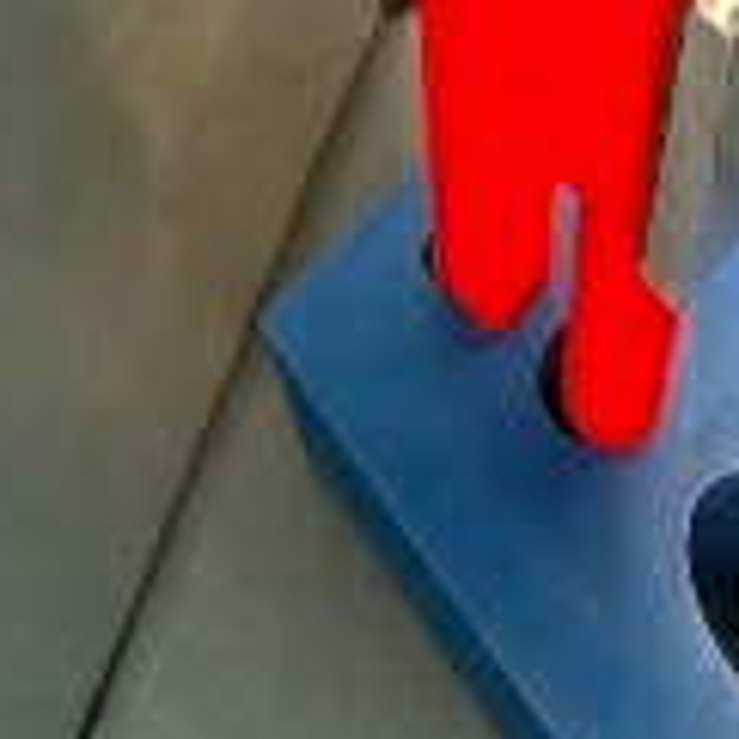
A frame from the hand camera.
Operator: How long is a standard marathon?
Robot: A standard marathon is about 42.2 kilometres long.
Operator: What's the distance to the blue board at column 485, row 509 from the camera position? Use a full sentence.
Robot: The depth of the blue board at column 485, row 509 is 18.4 centimeters.
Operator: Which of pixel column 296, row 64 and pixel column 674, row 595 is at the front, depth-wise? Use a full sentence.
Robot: Between pixel column 296, row 64 and pixel column 674, row 595, the one that comes first in depth is pixel column 674, row 595.
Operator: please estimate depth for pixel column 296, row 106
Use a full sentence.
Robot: The camera sees pixel column 296, row 106 at a depth of 28.0 centimeters.
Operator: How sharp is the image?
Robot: Blurry and low resolution.
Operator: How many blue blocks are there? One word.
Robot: One
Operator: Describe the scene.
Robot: A blue block with holes in its top rests on a dull grey-brown surface crossed by a thin dark line. A flat, bright red shape with two prongs comes down from the top of the view and overlaps the block. Part of a larger dark opening shows at the right edge.
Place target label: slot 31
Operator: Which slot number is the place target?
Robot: The place target is slot 31.
